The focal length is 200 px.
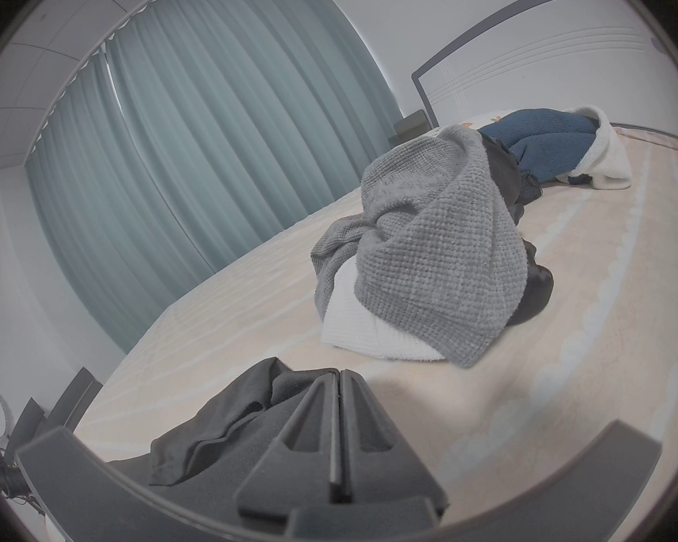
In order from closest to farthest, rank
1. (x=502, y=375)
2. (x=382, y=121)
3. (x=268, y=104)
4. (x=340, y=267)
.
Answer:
(x=502, y=375) → (x=340, y=267) → (x=268, y=104) → (x=382, y=121)

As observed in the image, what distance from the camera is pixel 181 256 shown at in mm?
1197

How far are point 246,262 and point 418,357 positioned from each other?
29.85 inches

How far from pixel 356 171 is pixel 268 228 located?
0.703m

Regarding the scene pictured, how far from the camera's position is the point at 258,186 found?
3.792 feet

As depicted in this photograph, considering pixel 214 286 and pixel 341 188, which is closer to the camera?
pixel 214 286

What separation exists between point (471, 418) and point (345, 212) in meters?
0.553

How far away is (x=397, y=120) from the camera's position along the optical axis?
1180 mm

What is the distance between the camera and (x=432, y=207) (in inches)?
3.50

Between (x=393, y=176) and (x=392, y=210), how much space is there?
0.161ft

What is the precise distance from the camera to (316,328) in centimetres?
19.2

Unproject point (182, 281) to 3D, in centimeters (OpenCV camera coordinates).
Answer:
(-118.0, 8.2, 126.2)

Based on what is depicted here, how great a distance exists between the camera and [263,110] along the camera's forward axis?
97.6 cm

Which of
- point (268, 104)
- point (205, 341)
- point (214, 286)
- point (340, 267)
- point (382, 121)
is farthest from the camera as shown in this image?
point (382, 121)

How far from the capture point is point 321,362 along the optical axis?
153 millimetres

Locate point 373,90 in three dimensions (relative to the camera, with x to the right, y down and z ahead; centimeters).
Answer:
(24.4, -123.1, 107.0)

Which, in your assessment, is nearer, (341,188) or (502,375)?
(502,375)

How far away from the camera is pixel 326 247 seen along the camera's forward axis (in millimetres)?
237

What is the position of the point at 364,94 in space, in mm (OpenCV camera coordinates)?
(181, -1193, 1074)

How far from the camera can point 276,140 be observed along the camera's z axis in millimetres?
1070

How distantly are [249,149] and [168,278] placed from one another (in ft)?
3.657

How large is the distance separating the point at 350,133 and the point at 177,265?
1534 mm

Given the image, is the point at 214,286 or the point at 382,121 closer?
the point at 214,286
